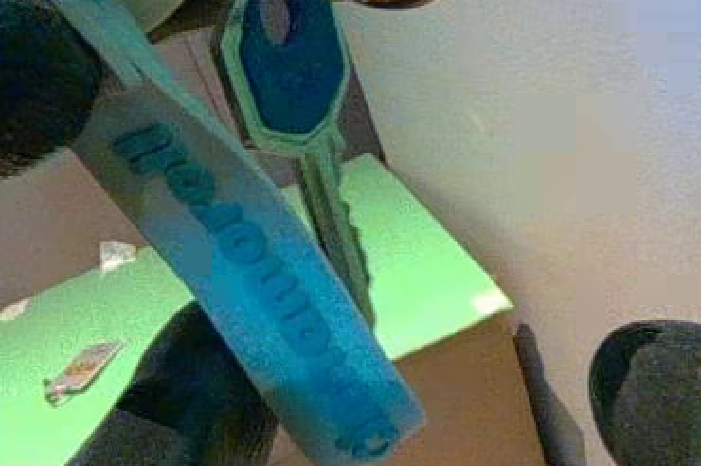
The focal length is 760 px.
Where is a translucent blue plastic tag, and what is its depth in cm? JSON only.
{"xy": [173, 167], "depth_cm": 7.1}
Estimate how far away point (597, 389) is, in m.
0.10
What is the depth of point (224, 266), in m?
0.07
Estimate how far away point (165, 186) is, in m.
0.07
